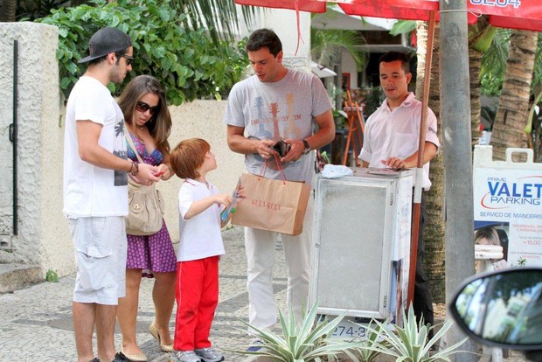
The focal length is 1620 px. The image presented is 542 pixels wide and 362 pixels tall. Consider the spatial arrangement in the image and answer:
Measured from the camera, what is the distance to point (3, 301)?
12.3m

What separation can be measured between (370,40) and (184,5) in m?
32.3

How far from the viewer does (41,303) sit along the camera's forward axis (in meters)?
12.3

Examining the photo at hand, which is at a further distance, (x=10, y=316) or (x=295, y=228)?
(x=10, y=316)

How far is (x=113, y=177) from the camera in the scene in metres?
8.56

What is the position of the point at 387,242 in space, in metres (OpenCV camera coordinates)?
(0.64, 0.34, 8.90)

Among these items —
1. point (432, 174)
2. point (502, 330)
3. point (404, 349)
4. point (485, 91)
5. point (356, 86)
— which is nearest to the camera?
point (502, 330)

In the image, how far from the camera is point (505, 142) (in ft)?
48.4

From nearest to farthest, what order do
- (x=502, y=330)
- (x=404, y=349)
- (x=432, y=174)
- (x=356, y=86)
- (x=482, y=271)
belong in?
(x=502, y=330) < (x=404, y=349) < (x=482, y=271) < (x=432, y=174) < (x=356, y=86)

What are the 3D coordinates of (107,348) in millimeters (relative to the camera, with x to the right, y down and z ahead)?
(-900, 919, 8872)

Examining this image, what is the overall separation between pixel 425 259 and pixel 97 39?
4.37 meters

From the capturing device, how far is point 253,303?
1000cm

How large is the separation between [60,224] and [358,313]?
18.3 feet

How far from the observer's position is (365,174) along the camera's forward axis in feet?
29.8

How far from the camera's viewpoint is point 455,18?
27.3 ft

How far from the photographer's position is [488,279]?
3.67 metres

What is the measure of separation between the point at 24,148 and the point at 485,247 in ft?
16.4

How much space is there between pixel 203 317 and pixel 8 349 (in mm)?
1435

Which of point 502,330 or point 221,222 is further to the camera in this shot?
point 221,222

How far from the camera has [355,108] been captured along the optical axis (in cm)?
2896

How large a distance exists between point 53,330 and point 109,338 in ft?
7.27

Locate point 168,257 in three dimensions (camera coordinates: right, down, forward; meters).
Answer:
(-0.60, 0.45, 9.51)

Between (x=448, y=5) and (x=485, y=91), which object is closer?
(x=448, y=5)
